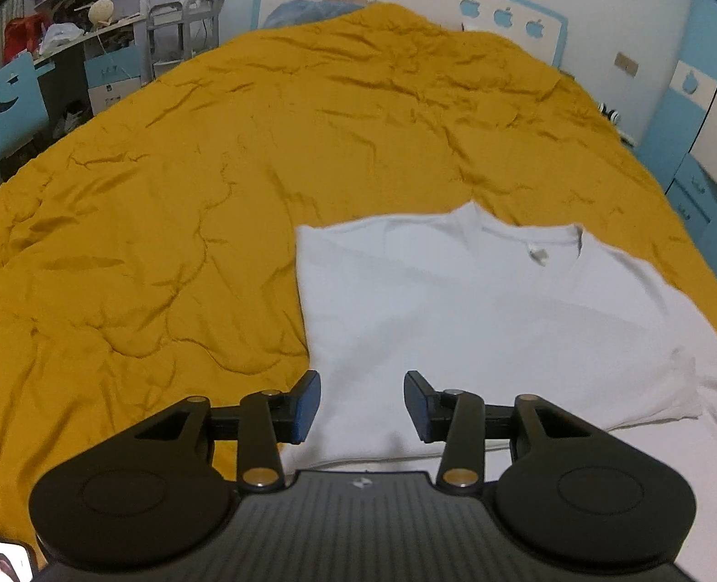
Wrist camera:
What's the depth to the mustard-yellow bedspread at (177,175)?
39.6 centimeters

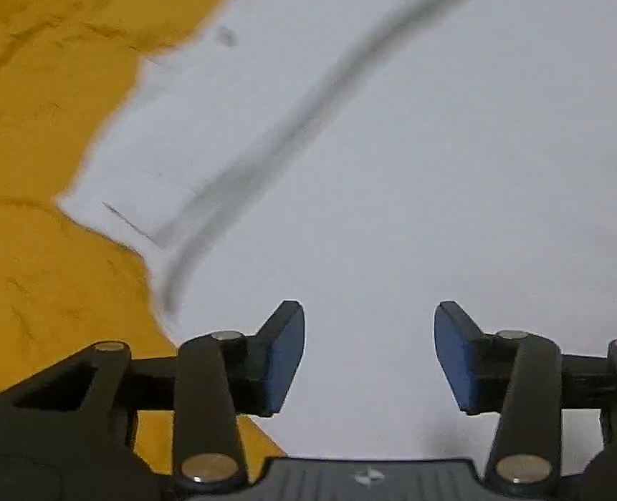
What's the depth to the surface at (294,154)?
37.5 centimeters

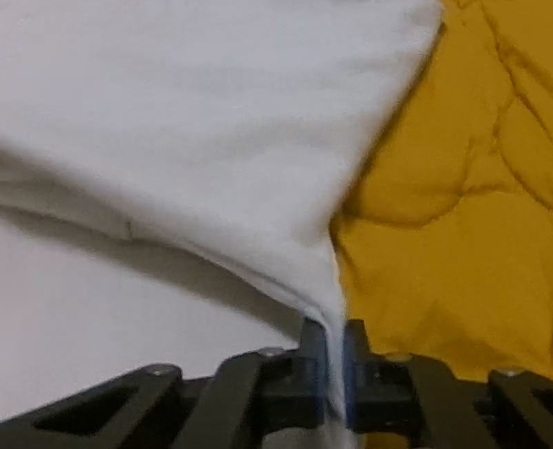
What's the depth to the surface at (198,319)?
15.4 centimeters

